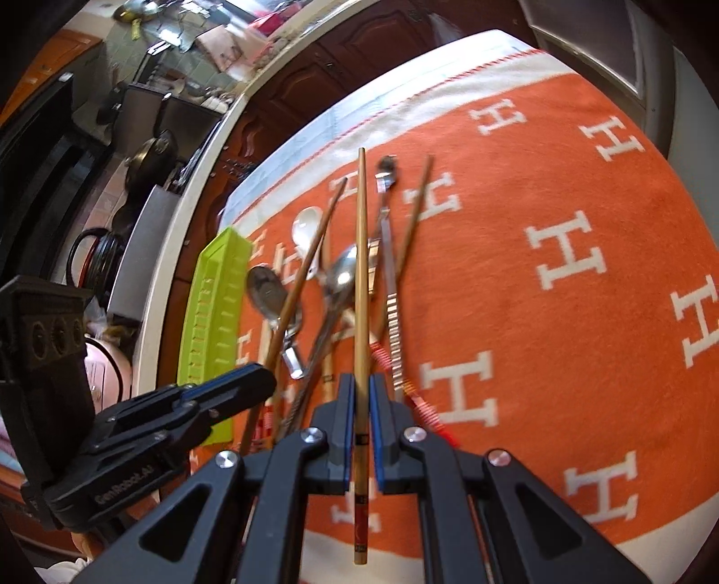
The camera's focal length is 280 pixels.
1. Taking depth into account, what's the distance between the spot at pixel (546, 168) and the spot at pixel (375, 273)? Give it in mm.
161 mm
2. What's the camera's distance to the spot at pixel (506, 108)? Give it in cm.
17.8 cm
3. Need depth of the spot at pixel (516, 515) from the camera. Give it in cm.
4.3 cm
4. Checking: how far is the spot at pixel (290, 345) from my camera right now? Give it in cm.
25.5 cm
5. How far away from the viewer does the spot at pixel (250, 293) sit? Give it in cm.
27.2 cm
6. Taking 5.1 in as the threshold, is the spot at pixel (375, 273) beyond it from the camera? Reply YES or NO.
YES
